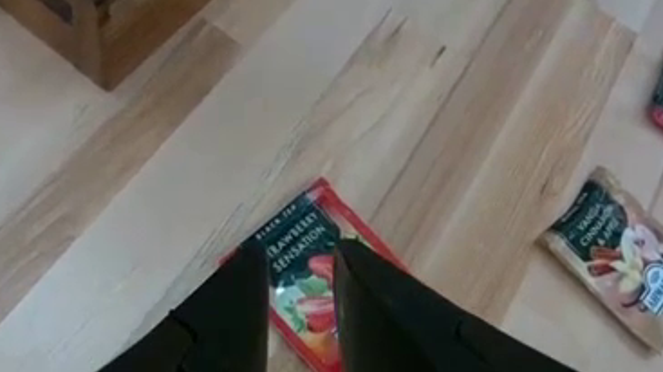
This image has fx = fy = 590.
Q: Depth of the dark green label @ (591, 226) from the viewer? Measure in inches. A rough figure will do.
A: ~12 in
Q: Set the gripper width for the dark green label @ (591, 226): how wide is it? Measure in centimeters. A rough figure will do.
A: ~3 cm
